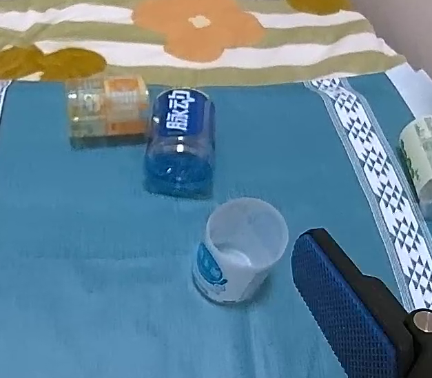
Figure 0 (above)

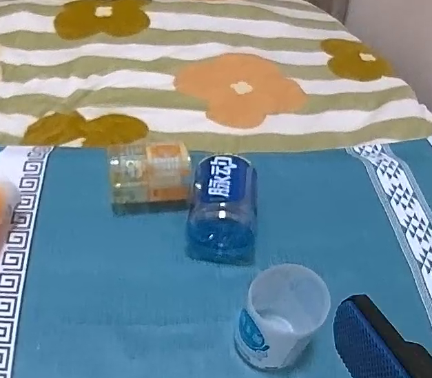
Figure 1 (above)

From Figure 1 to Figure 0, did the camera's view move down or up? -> Down
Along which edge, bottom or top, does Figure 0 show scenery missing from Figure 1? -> Bottom
